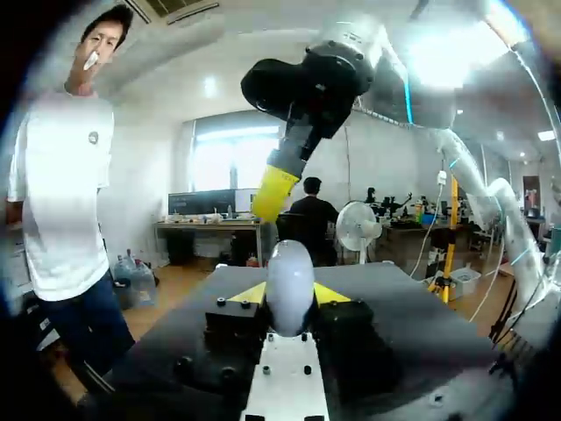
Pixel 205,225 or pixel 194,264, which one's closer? pixel 205,225
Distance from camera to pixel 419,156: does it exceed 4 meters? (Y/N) N
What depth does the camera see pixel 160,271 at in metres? 2.24 meters
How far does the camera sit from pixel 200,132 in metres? 2.88 meters
